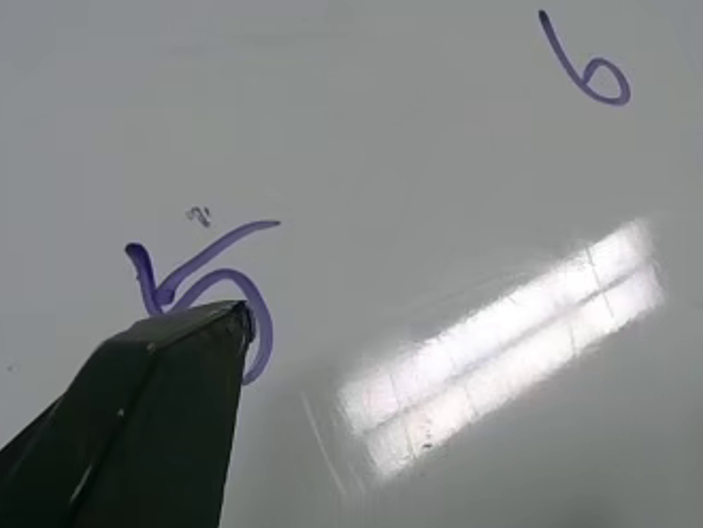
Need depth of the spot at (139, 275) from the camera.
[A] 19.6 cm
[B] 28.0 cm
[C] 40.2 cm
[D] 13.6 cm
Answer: [D]
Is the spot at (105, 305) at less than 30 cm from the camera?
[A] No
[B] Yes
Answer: [B]
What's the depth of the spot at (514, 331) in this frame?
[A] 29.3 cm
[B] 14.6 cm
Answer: [B]
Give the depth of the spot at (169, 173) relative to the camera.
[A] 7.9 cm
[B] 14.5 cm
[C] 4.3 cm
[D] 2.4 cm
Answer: [B]
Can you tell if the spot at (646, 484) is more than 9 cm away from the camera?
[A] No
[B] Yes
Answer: [B]
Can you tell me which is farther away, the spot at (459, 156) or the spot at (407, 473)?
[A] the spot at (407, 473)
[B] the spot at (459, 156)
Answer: [B]
